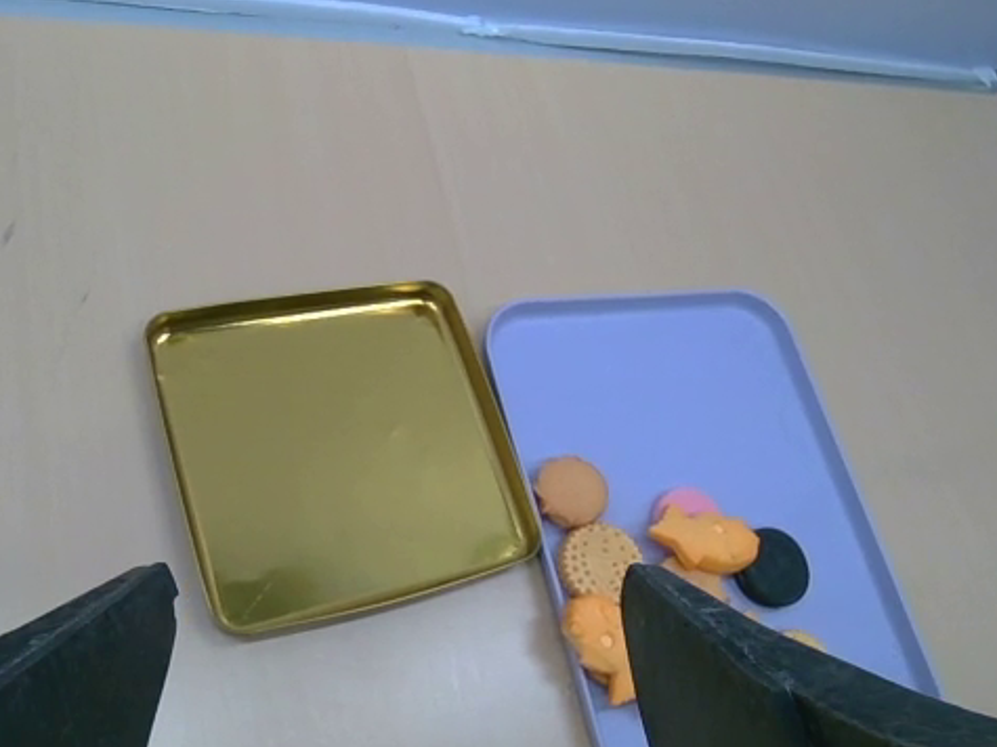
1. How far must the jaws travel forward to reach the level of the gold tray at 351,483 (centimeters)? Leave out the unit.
18.9
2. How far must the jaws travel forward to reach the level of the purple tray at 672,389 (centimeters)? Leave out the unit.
28.5
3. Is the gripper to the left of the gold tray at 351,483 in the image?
No.
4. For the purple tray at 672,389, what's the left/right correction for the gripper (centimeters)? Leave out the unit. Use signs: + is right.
15.7
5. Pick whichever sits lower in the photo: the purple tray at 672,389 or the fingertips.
The fingertips.
